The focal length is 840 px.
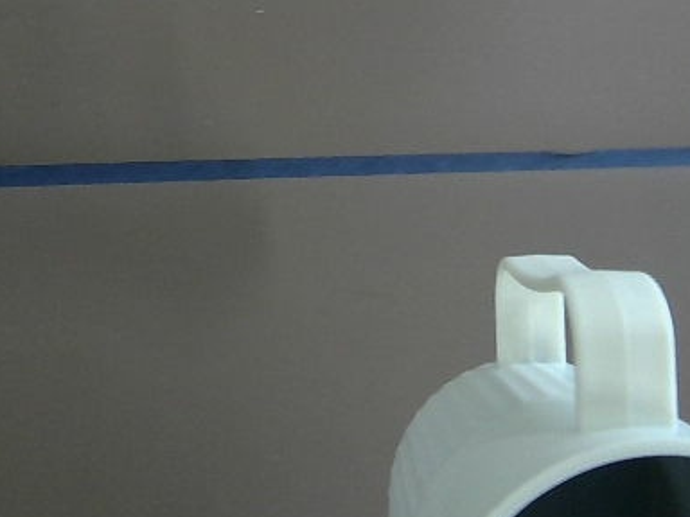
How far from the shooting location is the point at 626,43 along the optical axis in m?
0.430

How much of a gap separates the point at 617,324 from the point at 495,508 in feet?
0.147

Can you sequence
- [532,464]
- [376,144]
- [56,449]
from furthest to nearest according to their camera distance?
1. [376,144]
2. [56,449]
3. [532,464]

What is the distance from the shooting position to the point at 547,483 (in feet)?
0.537

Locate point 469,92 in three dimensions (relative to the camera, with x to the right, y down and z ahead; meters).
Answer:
(0.063, -0.084, 0.417)

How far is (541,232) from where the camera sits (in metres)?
0.419

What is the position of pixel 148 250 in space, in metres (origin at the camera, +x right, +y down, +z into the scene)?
(-0.091, -0.004, 0.392)

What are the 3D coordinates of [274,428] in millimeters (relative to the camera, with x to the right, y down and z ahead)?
(-33, 79, 397)

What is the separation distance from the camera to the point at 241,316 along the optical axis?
1.301 ft

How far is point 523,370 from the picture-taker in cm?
22.1

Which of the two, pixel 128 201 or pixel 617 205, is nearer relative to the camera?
pixel 128 201

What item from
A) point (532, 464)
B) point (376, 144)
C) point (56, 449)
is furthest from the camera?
point (376, 144)

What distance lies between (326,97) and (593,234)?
152 millimetres

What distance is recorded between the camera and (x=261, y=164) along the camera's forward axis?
0.401m

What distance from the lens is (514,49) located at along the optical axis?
16.58 inches

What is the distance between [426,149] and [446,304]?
7.7 cm

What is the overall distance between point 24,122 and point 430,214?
19.6cm

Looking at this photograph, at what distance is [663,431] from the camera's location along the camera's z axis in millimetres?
177

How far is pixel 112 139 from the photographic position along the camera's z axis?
15.40 inches

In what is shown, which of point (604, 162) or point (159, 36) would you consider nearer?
point (159, 36)

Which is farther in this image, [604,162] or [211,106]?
[604,162]

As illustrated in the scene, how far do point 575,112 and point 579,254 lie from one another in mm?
73

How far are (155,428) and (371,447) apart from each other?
10.0 centimetres
